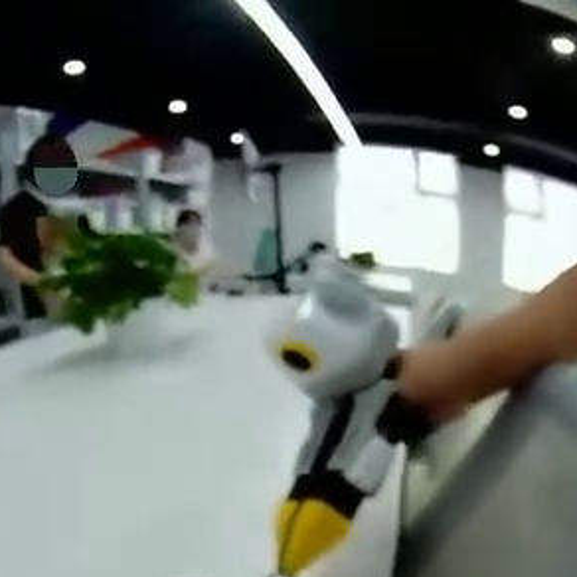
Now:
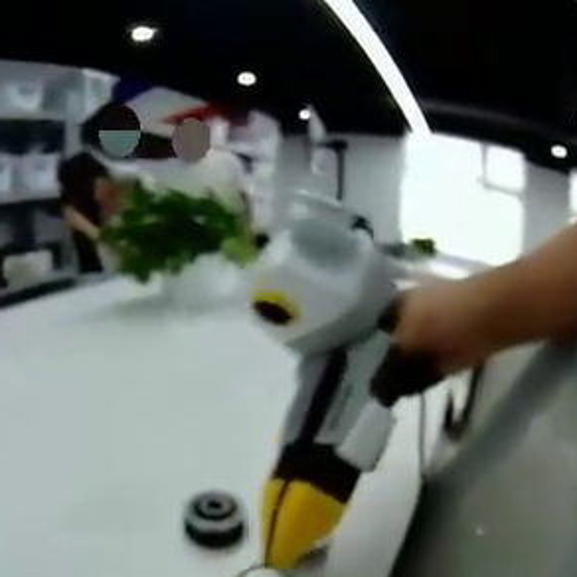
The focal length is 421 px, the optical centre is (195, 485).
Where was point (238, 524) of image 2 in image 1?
out of view
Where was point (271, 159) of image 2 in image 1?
[205, 186]
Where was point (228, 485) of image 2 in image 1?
[202, 573]
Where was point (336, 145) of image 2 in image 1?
[272, 168]
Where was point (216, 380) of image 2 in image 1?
[173, 441]
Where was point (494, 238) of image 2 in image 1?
[431, 243]
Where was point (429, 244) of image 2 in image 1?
[369, 257]
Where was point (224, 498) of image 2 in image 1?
out of view
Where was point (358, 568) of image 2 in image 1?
out of view
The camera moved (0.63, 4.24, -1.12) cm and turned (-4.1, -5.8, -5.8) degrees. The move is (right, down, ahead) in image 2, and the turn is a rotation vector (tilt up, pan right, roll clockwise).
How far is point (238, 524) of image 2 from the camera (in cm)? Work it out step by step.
Match in image 1: out of view, so can't triangulate
Depth ≈ 28.1 cm
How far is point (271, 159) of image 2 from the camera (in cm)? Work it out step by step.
Match in image 1: (205, 186)
Lens distortion: too large to triangulate
Depth ≈ 338.9 cm
